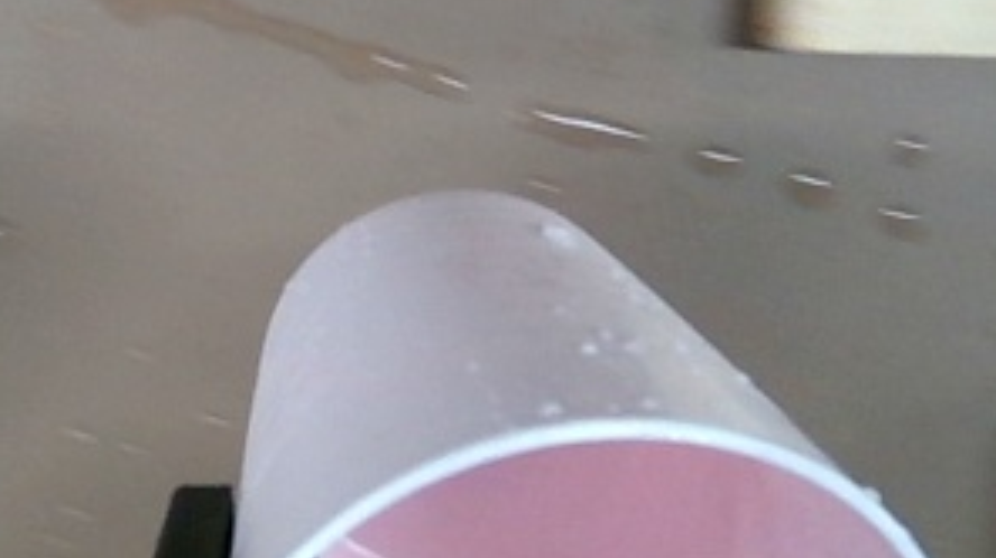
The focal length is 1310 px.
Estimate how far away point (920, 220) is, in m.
0.378
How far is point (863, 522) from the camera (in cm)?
13.9
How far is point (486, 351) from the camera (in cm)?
13.7
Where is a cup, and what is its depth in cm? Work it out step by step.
Position in the image: (533, 411)
Edge pixels: (235, 545), (897, 518)
Span in pixels = sqrt((897 - 235)^2 + (545 - 518)^2) = 663 px
Actual span ≈ 6.7 cm
Depth = focal length * actual span / span in pixels = 1310 * 6.7 / 663 = 13.2 cm
